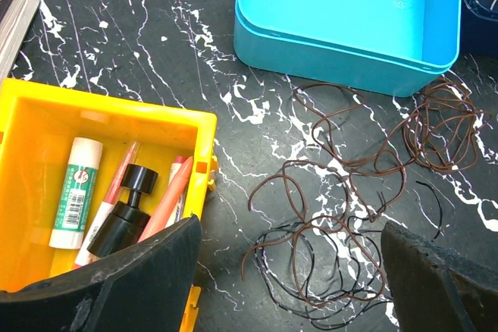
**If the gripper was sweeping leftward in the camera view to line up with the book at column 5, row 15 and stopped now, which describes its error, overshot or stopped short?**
stopped short

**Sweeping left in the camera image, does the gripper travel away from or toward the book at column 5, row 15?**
toward

